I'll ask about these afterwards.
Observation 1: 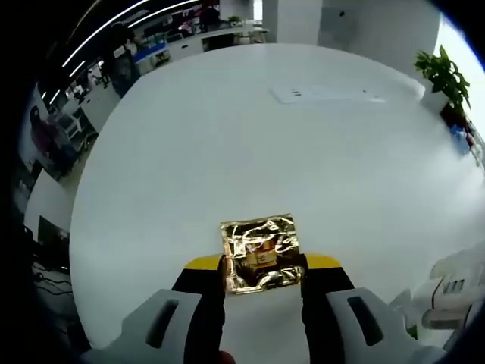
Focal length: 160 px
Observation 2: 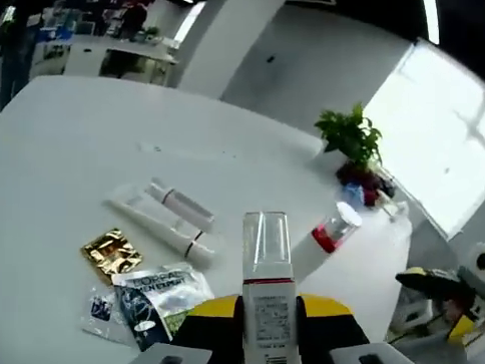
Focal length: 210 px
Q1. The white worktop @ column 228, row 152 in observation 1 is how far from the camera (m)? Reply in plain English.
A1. It's roughly 0.181 m from the lens.

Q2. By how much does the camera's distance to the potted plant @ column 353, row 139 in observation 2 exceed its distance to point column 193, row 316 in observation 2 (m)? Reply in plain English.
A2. I'd say 0.783 m.

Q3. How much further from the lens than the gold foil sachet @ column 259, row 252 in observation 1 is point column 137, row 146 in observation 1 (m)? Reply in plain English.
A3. Roughly 0.080 m.

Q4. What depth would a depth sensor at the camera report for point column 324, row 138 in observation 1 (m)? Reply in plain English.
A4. Maybe 0.189 m.

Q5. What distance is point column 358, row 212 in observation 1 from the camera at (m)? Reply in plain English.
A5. Depth: 0.139 m.

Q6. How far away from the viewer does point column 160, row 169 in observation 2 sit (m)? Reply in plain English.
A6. The depth is 0.401 m.

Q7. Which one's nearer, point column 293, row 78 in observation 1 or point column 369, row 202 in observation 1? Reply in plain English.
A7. Point column 369, row 202 in observation 1 is nearer.

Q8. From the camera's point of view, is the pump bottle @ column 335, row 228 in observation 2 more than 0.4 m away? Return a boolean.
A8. False

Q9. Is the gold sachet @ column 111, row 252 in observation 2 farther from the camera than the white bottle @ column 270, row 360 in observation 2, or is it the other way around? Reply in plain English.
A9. The farther one is the gold sachet.

